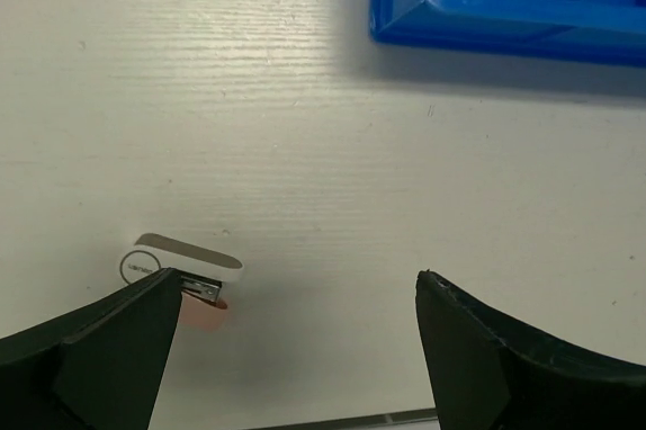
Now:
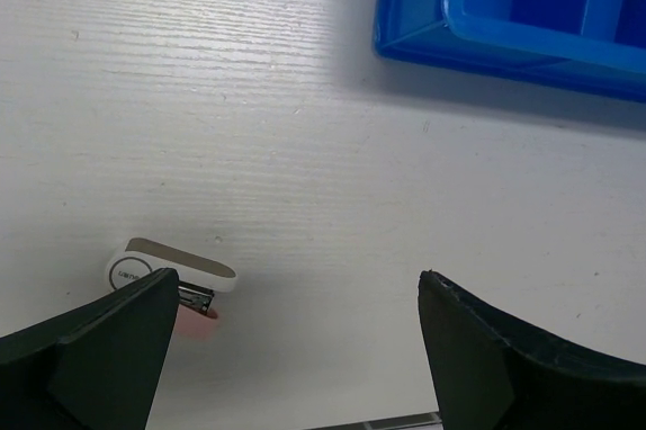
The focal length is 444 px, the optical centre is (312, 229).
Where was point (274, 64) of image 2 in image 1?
[270, 59]
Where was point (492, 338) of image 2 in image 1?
on the gripper
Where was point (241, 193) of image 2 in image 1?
[245, 186]
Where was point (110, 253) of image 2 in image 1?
[123, 248]
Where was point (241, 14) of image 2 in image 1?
[235, 12]
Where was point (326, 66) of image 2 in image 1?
[323, 57]
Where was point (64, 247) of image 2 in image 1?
[82, 244]
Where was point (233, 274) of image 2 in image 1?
[240, 265]
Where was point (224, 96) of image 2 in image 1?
[224, 93]
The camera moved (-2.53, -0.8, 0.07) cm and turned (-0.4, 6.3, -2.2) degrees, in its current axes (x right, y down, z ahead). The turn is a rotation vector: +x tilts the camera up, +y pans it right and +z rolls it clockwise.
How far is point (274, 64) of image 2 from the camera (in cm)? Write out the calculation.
Match in image 1: (270, 59)
Lens distortion: small
Corrected for the turn = (270, 59) rotated by (0.4, -6.3, 2.2) degrees = (227, 50)
Parallax in x = 227 - 274 = -47 px
Pixels from centre = 227 - 312 = -85 px
Depth = (focal length * move right - pixels from centre * move ahead) / parallax = (444 * (-2.53) - (-85) * 0.07) / (-47) = (-1123.32 - (-5.95)) / (-47) = -1117.37 / (-47) = 23.8 cm
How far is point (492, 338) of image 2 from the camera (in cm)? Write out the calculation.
Match in image 1: it moves with the camera, so can't triangulate
Estimated depth ≈ 8.8 cm
